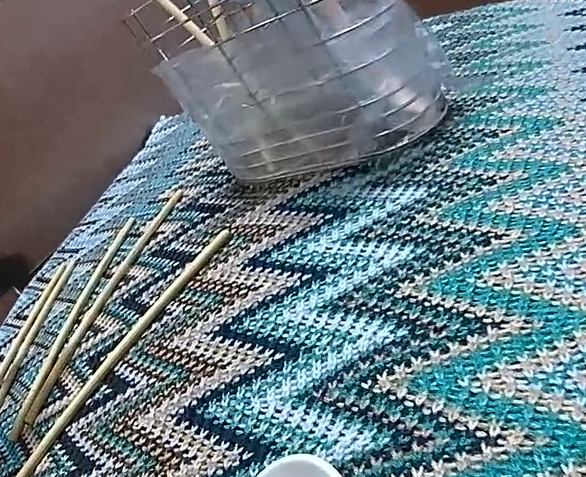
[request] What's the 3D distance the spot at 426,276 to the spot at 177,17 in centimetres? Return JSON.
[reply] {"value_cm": 22.3}
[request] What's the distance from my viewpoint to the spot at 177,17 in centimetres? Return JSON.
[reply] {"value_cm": 29.7}
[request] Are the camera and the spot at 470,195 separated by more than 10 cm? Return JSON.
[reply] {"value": true}
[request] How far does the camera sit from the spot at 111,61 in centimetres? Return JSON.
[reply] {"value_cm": 56.1}
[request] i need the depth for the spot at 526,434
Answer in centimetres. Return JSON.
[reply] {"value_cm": 11.8}
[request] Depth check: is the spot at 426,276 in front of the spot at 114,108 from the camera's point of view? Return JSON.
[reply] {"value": true}
